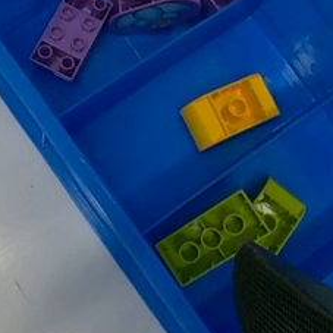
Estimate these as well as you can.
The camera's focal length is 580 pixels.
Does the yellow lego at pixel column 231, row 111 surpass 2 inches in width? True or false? false
